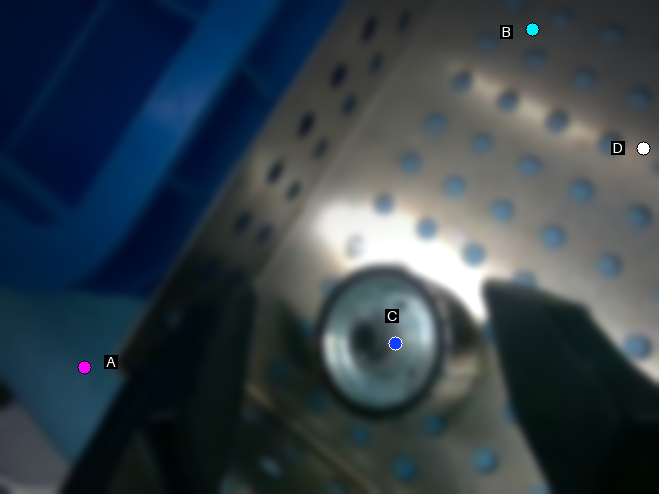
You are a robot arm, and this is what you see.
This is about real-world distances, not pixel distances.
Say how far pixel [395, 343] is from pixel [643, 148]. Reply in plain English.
Roughly 96 mm.
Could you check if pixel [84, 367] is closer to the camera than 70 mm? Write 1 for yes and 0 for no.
0
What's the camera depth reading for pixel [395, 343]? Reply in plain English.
97 mm or so.
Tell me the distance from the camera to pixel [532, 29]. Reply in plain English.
Around 132 mm.
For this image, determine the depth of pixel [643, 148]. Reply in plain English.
I'd say 119 mm.
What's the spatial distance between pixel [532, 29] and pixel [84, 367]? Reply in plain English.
Straight line: 197 mm.
